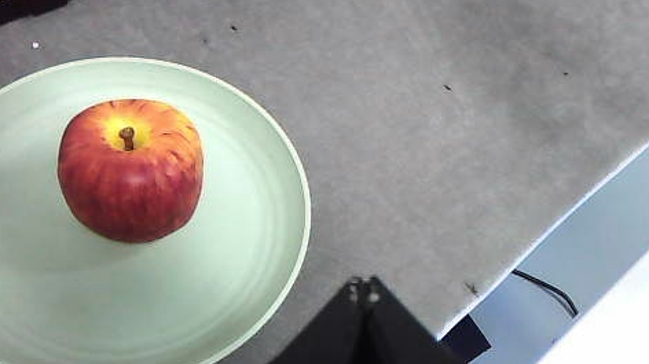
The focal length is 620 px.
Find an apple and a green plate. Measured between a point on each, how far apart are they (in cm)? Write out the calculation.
Apple: pixel (131, 154), depth ≈ 30.2 cm
Green plate: pixel (68, 308), depth ≈ 32.0 cm
Difference in the image plane ≈ 8.7 cm
Depth difference = 32.0 - 30.2 = 1.8 cm
Total distance = √(difference in the image plane² + depth difference²) = √(8.7² + 1.8²) = 8.9 cm
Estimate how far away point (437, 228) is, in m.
0.409
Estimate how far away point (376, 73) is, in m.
0.466
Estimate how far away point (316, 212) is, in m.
0.393
